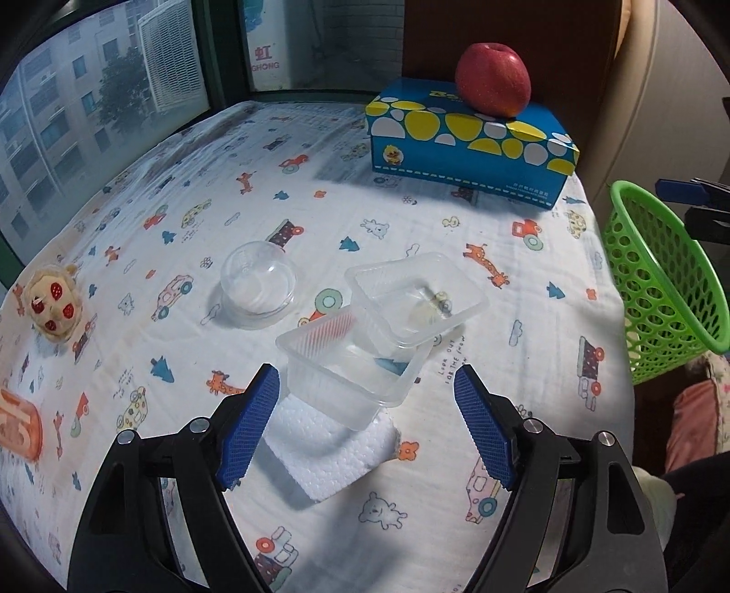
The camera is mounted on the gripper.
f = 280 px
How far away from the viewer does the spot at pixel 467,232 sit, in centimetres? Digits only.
25
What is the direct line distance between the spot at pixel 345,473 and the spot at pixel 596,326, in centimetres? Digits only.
22
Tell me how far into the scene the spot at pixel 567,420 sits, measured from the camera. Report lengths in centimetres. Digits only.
14
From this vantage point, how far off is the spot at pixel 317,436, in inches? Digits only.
5
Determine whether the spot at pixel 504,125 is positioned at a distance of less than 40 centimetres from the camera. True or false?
true
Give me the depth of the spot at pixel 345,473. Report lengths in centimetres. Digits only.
12
